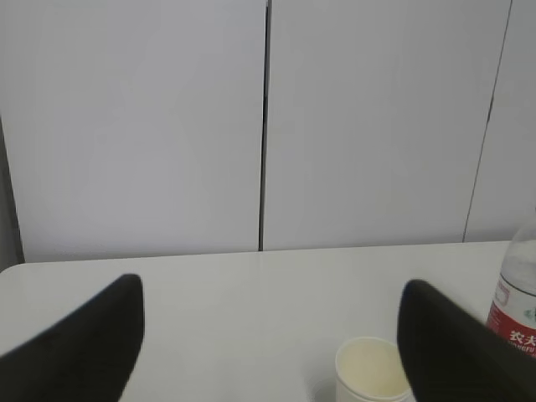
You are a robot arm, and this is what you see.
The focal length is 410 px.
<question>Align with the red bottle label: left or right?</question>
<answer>Right.</answer>
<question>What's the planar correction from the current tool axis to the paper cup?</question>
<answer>97 mm to the right; 246 mm down.</answer>
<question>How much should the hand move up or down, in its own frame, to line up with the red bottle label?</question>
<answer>209 mm down.</answer>
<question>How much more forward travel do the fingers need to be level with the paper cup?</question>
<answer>212 mm.</answer>
